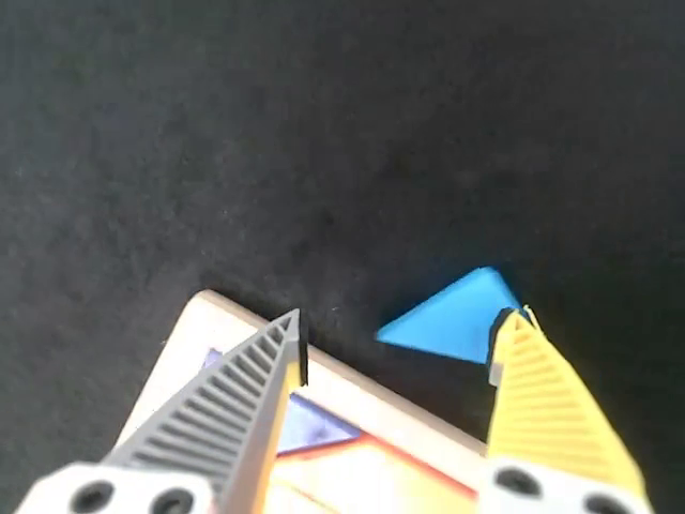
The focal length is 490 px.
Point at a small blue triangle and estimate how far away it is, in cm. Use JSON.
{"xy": [448, 322], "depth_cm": 13.5}
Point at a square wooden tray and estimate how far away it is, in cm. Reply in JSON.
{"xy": [396, 419], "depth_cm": 13.9}
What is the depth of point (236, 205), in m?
0.134
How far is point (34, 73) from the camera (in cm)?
13.3
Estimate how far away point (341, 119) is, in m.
0.127
